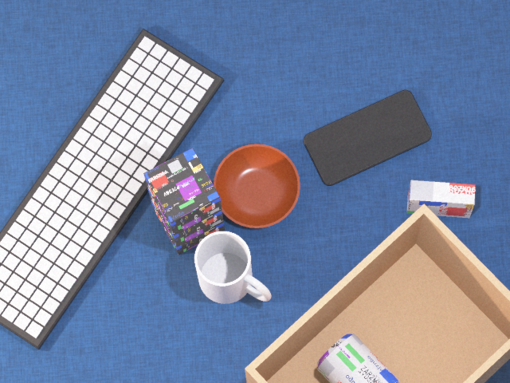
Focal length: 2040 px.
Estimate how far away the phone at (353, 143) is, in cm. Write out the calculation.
Actual size: about 15.9 cm
Edges: (313, 162), (422, 112)
Apparent size = sqrt((422 - 313)^2 + (162 - 112)^2) = 120 px
Depth = focal length * actual size / apparent size = 2040 * 15.9 / 120 = 270.3 cm
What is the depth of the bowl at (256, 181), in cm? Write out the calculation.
Actual size: about 11.0 cm
Edges: (245, 146), (271, 225)
Apparent size = sqrt((271 - 245)^2 + (225 - 146)^2) = 83 px
Depth = focal length * actual size / apparent size = 2040 * 11.0 / 83 = 270.4 cm
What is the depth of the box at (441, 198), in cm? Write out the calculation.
Actual size: about 8.4 cm
Edges: (408, 196), (474, 201)
Apparent size = sqrt((474 - 408)^2 + (201 - 196)^2) = 66 px
Depth = focal length * actual size / apparent size = 2040 * 8.4 / 66 = 259.6 cm
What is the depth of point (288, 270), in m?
2.668
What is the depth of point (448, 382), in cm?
262.5
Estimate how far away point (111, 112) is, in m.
2.711
